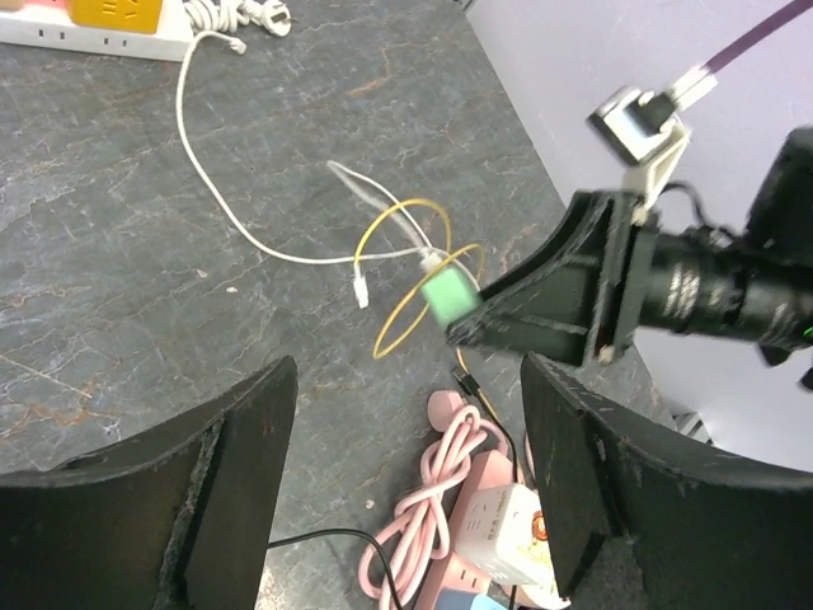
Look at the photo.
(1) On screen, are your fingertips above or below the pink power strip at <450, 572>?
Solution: The fingertips appear above the pink power strip at <450, 572> in the picture.
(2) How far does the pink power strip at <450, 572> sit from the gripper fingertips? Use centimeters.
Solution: The separation between the fingertips and the pink power strip at <450, 572> measures 30.0 cm.
